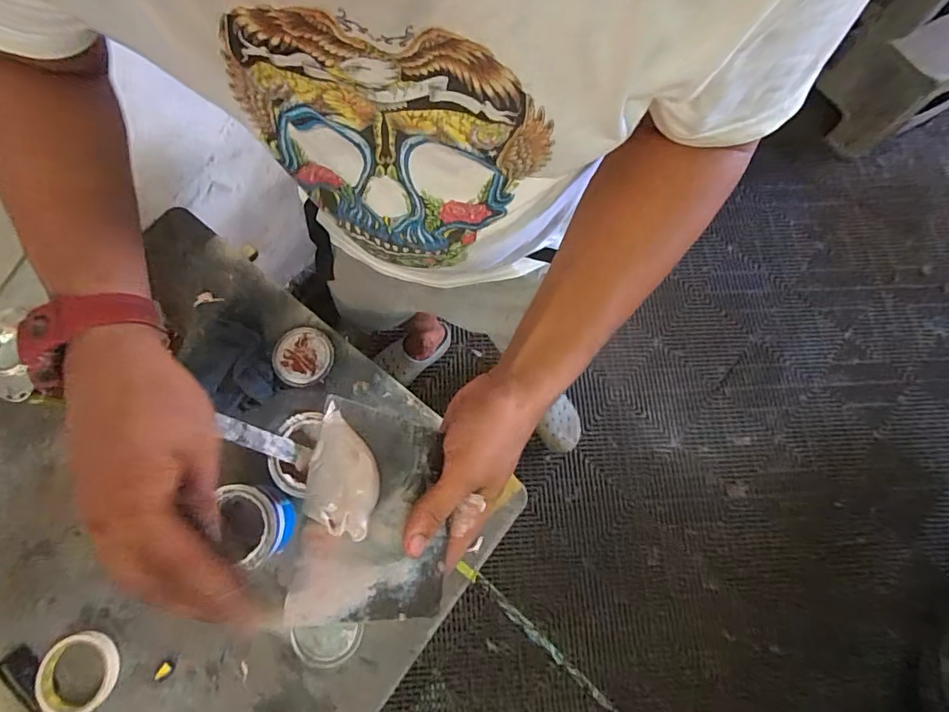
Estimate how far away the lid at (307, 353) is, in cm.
83.0
